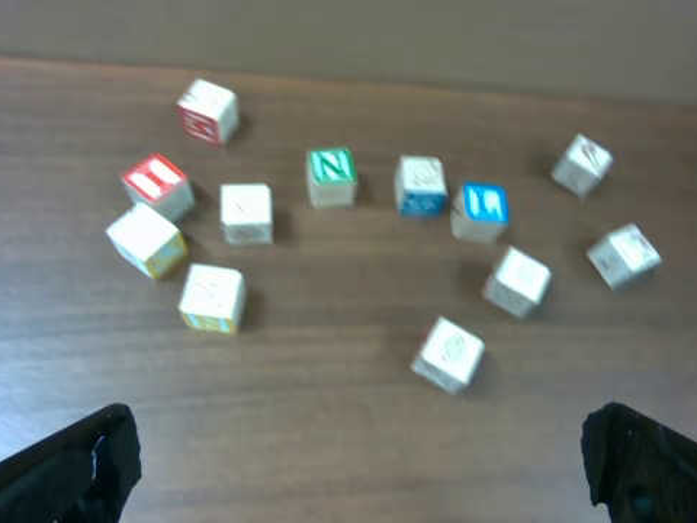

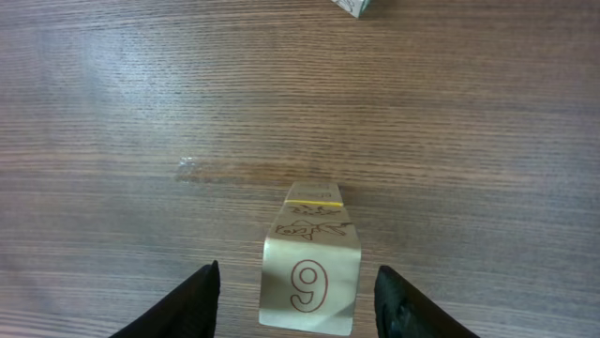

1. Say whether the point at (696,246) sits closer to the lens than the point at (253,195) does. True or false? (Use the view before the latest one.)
false
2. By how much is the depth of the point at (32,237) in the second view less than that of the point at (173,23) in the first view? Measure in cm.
13.4cm
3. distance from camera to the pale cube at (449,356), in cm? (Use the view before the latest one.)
27.8cm
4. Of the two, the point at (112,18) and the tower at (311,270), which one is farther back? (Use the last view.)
the point at (112,18)
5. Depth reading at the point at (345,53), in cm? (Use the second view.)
19.8cm
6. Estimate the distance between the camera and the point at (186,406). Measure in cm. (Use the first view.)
27.9cm
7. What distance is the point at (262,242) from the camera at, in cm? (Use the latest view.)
22.2cm
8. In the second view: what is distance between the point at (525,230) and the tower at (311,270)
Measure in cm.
18.8cm
